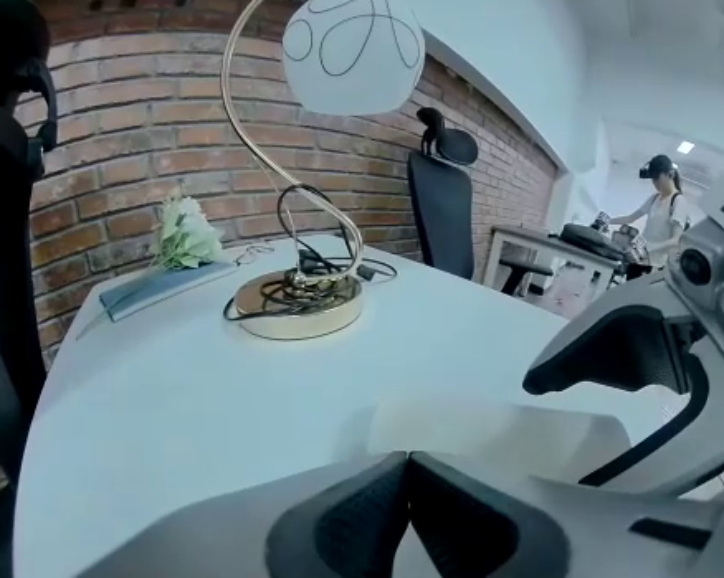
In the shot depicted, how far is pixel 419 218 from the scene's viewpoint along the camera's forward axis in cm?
74.0

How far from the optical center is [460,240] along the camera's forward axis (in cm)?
93.7

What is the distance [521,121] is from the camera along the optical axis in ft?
3.899

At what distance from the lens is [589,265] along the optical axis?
3.476 feet

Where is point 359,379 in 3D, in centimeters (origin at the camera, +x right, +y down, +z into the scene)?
(-0.3, 7.3, 19.4)

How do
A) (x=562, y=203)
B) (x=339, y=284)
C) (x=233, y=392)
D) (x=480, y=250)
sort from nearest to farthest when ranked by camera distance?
(x=233, y=392) < (x=339, y=284) < (x=480, y=250) < (x=562, y=203)

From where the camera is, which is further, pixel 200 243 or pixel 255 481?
pixel 200 243

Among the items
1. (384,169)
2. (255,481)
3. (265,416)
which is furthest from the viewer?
(384,169)

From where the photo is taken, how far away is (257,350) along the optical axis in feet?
0.755

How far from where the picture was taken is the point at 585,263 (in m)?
1.073

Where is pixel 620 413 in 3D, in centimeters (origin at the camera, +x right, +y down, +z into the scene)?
(22.9, 10.4, 13.0)

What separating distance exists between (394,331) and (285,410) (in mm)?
144

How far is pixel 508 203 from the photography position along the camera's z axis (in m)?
1.577

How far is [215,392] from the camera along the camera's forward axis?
0.178 metres

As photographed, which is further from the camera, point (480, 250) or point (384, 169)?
point (480, 250)

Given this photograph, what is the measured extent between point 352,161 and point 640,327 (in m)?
0.856

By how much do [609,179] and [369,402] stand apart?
514.9cm

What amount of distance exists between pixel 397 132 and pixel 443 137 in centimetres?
18.8

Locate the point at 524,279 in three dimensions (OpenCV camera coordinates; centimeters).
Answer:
(176.2, -15.4, 237.8)

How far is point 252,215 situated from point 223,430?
2.067 ft

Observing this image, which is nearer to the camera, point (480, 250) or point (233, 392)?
point (233, 392)

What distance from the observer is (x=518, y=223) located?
1.809m

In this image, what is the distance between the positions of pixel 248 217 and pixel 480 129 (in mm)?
1189
